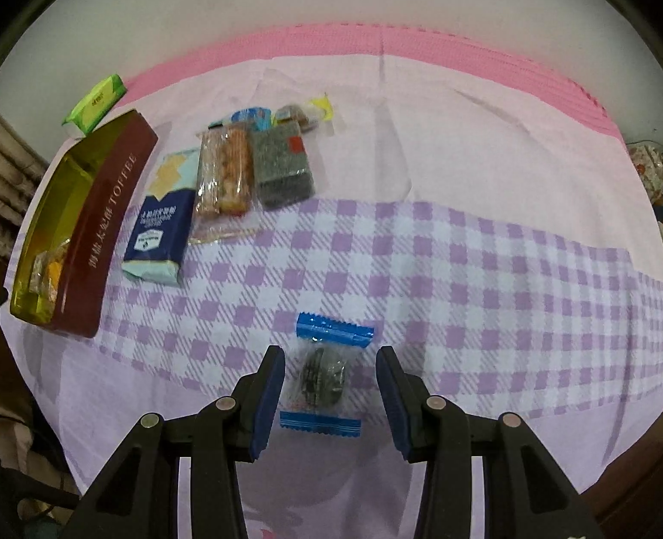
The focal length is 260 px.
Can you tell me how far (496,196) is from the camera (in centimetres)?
19.6

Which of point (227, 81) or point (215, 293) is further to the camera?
point (227, 81)

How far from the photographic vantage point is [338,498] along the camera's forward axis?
5.04 inches

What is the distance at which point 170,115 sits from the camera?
0.276m

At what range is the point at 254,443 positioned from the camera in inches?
2.47

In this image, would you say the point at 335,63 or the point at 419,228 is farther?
the point at 335,63

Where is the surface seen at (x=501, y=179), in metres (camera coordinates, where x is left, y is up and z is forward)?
(-0.161, 0.088, 0.203)

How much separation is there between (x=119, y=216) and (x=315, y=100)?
249 mm

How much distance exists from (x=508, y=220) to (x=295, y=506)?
10.97 inches

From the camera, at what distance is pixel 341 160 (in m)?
0.217

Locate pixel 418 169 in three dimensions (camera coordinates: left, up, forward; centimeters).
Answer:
(-7.5, 8.8, 21.0)

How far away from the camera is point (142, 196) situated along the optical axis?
0.734ft

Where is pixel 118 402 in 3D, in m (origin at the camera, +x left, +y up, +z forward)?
(0.192, -0.115, 0.155)

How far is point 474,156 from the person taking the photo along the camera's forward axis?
0.213 m

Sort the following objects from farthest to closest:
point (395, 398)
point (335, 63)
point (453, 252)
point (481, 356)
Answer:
1. point (335, 63)
2. point (453, 252)
3. point (481, 356)
4. point (395, 398)

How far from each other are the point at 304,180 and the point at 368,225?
0.057 meters

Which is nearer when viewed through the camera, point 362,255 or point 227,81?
point 362,255

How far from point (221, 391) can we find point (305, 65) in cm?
39.4

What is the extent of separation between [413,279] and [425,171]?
104 mm

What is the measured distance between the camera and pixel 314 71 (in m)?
0.278

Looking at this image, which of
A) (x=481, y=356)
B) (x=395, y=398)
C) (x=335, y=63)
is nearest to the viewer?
(x=395, y=398)

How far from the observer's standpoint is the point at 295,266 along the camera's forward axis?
7.21 inches

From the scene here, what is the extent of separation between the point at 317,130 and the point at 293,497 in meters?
0.310
